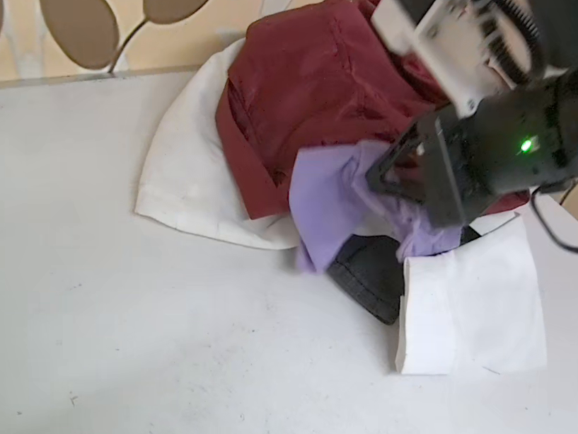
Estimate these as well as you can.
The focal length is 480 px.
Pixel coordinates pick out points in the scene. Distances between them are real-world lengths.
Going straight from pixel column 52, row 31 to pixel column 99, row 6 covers 5.1 centimetres.
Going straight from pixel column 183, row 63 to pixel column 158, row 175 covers 23.2 centimetres.
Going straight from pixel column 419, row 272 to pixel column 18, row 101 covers 40.2 centimetres.
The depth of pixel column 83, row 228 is 41.8 centimetres.
